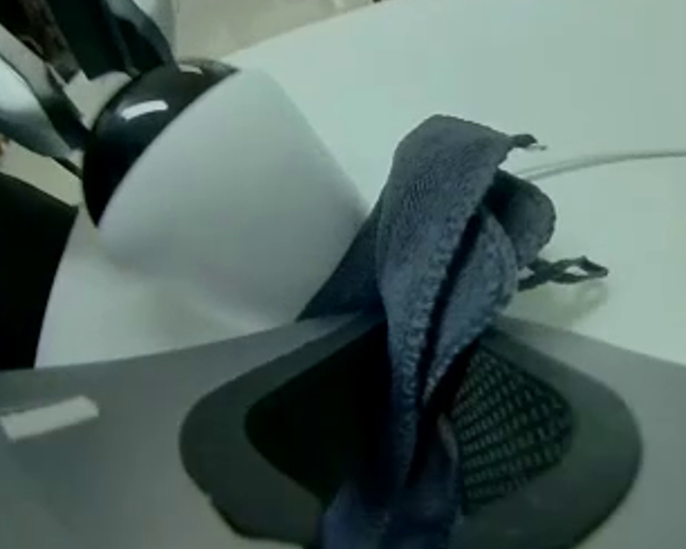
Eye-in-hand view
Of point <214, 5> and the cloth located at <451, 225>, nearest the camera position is the cloth located at <451, 225>.
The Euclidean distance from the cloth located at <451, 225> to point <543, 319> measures 60 mm.
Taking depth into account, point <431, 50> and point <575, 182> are 136 mm apart.
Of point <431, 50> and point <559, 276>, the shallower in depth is point <559, 276>.
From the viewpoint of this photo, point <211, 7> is 2211 mm away.
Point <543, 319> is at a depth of 117 mm.
